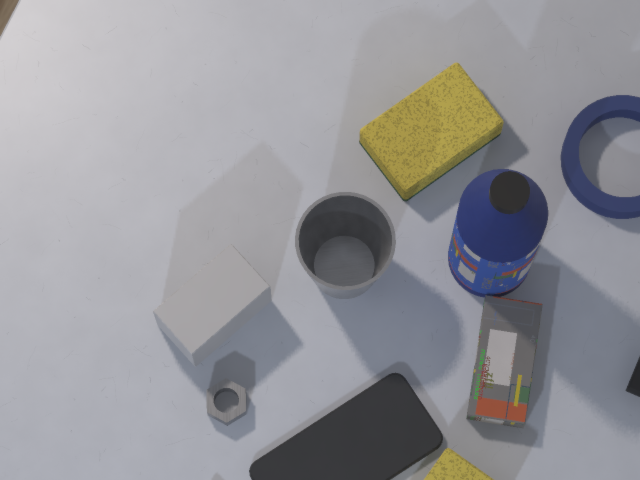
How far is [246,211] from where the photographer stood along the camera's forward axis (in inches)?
79.17

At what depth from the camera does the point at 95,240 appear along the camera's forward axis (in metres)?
2.005

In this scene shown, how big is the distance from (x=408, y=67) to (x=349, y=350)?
0.250m

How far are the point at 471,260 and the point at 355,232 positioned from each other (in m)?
0.135

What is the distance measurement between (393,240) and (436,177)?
11.5 cm

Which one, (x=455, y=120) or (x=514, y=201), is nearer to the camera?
(x=514, y=201)

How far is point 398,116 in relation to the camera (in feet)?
6.540

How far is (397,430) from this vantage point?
6.430ft

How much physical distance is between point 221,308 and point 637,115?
0.390 meters

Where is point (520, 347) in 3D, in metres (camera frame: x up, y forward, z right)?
(-0.088, 1.961, 0.164)

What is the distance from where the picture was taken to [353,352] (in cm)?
198.3

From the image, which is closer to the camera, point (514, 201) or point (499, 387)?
point (514, 201)

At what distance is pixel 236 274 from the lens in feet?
6.366

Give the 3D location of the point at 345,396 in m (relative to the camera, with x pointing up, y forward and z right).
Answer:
(-0.129, 1.975, 0.021)

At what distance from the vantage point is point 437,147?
1.987 m

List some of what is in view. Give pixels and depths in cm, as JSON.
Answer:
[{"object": "box", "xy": [504, 361], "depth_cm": 195.9}, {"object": "cup", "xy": [345, 243], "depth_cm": 200.1}]

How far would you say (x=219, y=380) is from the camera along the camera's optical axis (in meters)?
1.978

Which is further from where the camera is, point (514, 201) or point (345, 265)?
point (345, 265)
